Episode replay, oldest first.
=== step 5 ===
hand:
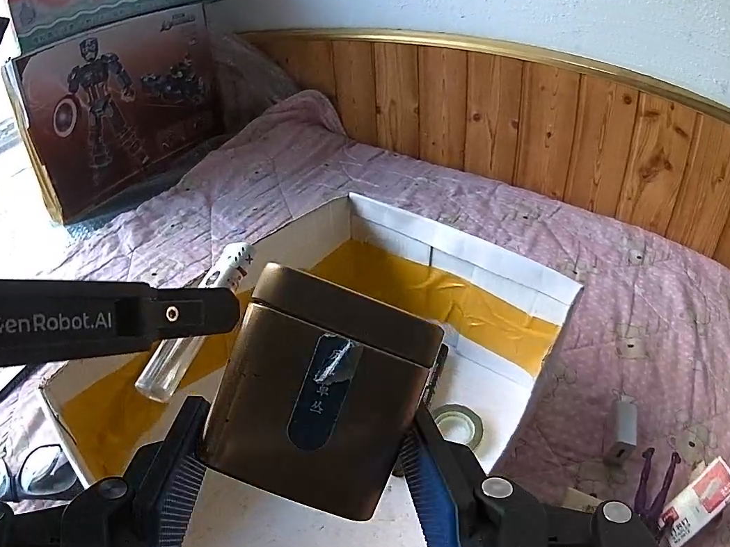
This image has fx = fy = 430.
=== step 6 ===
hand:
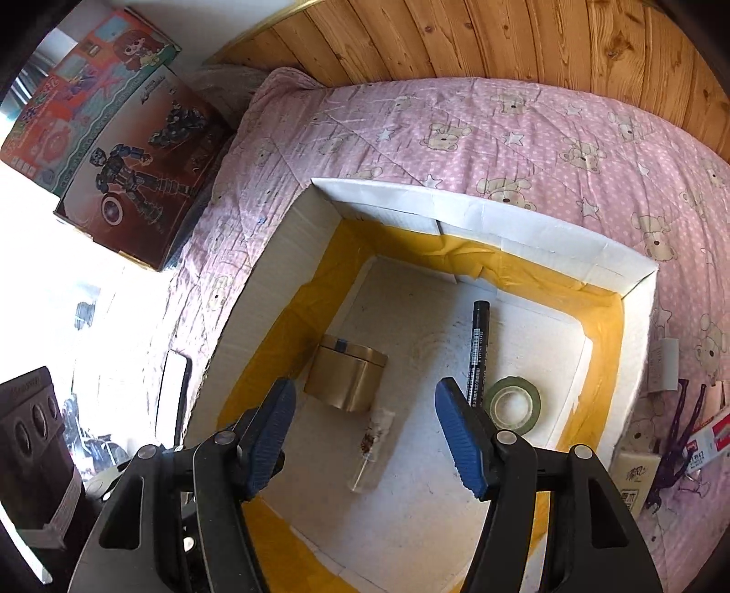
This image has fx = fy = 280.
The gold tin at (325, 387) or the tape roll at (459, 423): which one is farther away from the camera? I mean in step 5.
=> tape roll
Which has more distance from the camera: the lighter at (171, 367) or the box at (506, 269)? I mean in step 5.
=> box
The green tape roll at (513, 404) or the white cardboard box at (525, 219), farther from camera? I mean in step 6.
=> green tape roll
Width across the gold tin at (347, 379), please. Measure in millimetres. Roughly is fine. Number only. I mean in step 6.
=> 61
